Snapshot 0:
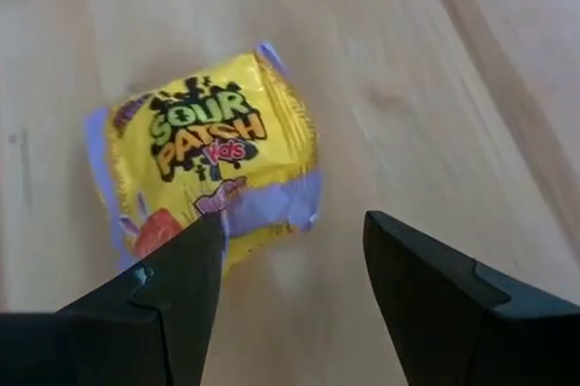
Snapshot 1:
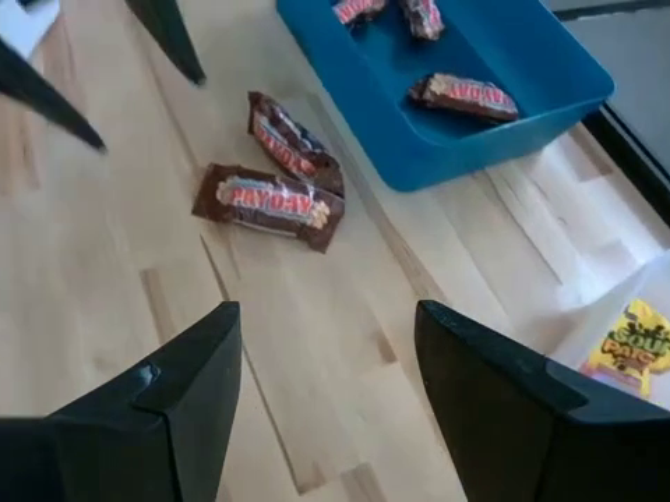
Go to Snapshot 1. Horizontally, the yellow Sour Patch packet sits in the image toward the right.
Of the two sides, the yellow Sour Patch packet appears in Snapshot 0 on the left.
